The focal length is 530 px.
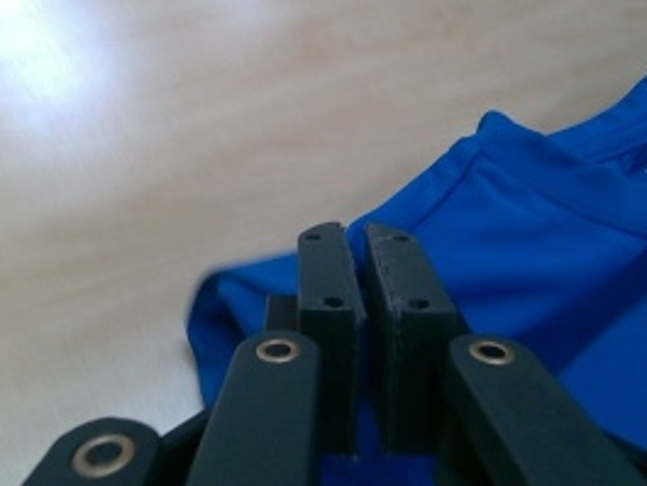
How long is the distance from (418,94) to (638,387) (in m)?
0.155

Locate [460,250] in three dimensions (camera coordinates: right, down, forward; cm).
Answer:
(4.3, 0.2, 16.9)

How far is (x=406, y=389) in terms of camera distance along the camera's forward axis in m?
0.078

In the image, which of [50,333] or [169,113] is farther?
[169,113]

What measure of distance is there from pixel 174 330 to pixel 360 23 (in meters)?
0.209

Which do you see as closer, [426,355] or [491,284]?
[426,355]

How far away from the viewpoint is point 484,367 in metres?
0.068

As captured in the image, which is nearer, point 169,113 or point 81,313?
point 81,313

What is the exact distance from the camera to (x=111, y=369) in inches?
5.76

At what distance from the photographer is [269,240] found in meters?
0.185

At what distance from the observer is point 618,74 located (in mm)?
305

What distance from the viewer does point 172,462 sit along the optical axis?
0.062 m

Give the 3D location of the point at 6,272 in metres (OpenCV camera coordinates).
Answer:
(-0.097, 0.009, 0.158)

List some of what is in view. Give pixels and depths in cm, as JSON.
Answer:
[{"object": "blue T-shirt", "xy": [572, 223], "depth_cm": 17.2}]

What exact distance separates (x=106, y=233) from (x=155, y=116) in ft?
0.206

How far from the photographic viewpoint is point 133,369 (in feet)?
0.484

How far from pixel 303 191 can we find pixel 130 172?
0.065m

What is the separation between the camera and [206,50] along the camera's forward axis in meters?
0.248
